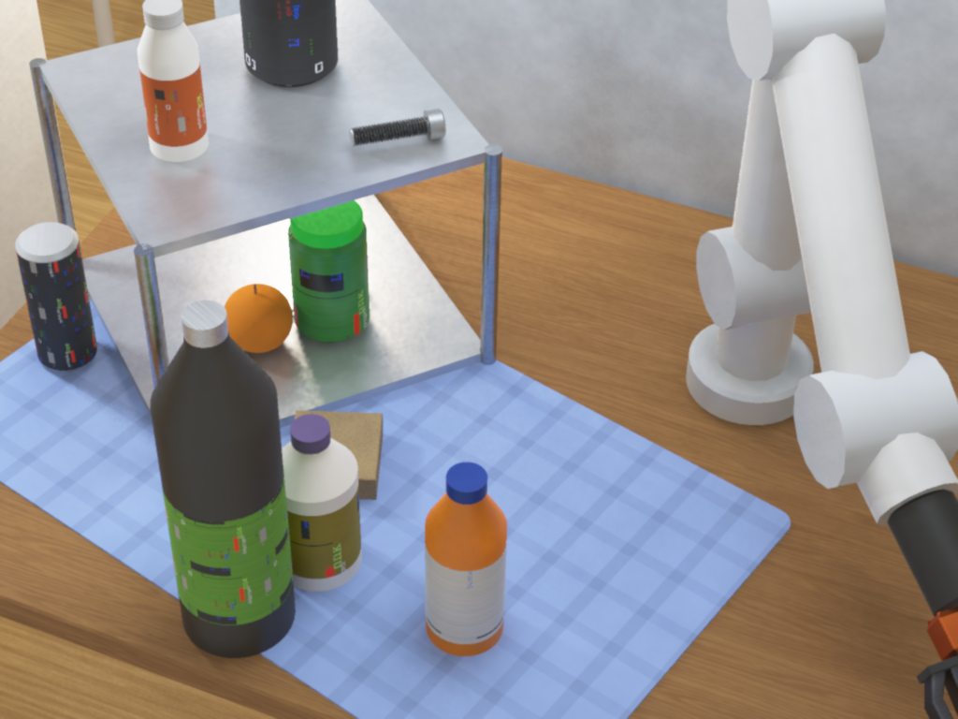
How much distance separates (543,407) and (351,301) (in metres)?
0.193

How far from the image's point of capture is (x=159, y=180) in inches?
56.62

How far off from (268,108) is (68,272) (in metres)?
0.222

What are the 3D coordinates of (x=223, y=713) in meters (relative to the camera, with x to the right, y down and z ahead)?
(-0.298, 0.412, 2.106)

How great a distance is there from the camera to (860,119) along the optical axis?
1.324 meters

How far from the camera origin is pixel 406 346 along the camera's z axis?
5.342ft

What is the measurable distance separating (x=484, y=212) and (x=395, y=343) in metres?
0.178

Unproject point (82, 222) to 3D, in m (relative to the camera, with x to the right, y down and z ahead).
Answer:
(-0.605, -0.209, 2.768)

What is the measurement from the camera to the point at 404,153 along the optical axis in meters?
1.469

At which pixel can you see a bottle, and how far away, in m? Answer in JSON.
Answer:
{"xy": [224, 490], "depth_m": 1.257}

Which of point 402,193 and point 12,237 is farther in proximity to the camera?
point 12,237

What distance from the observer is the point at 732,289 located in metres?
1.485

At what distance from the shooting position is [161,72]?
1.398 metres

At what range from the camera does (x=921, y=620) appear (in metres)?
1.424

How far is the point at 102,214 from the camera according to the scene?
2.782 m

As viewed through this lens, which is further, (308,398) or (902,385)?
(308,398)

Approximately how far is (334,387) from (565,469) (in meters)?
0.218

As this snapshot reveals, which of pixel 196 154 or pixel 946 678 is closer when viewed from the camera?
pixel 946 678
